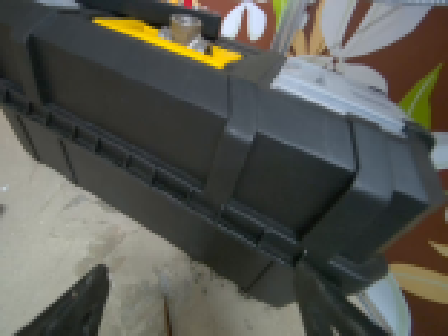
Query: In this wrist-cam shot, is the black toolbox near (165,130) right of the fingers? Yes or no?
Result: no
